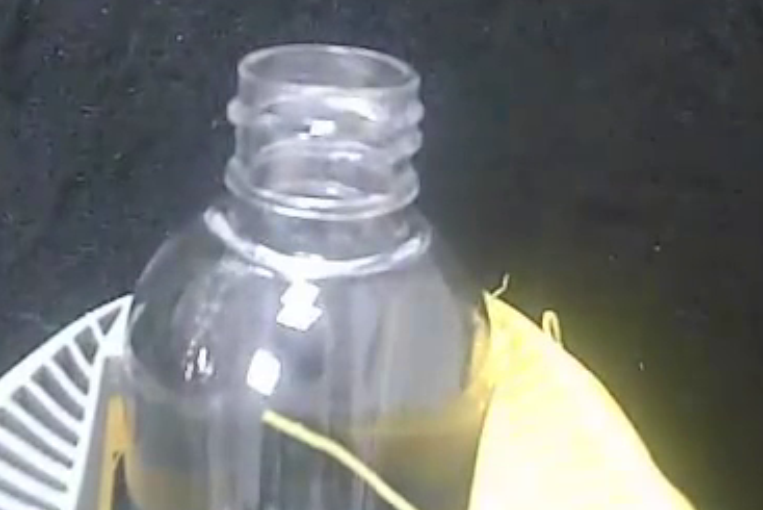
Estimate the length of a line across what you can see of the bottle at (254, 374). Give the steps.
True size ≈ 4.0 cm
Edge pixels: (125, 374), (477, 374)
Size in pixels = 477 - 125 = 352 px
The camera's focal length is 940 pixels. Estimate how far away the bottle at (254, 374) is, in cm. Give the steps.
Depth = focal length * true size / size in pixels = 940 * 4.0 / 352 = 10.7 cm
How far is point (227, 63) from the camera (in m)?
0.18
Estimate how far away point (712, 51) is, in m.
0.19
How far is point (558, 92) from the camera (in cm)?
18.9
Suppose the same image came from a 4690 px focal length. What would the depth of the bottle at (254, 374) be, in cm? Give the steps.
Depth = focal length * true size / size in pixels = 4690 * 4.0 / 352 = 53.3 cm
